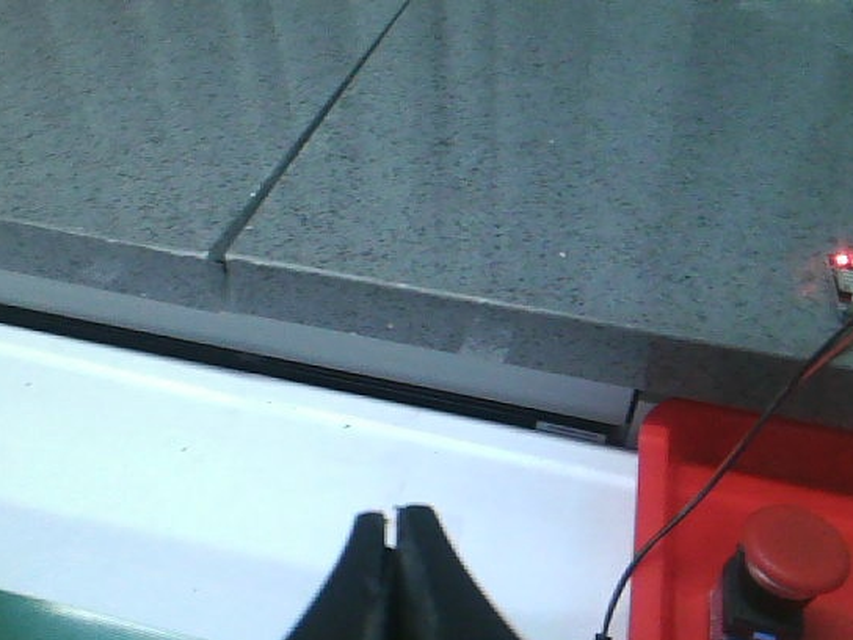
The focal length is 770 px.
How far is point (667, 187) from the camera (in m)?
0.446
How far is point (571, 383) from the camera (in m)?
0.418
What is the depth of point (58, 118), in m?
0.508
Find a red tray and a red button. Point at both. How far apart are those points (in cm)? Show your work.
Red tray: at (841, 474), depth: about 39.2 cm
Red button: at (795, 552), depth: about 29.1 cm
Offset in the image plane: about 7.6 cm
Depth offset = 39.2 - 29.1 = 10.1 cm
Total distance = sqrt(offset in the image plane^2 + depth offset^2) = sqrt(7.6^2 + 10.1^2) = 12.6 cm
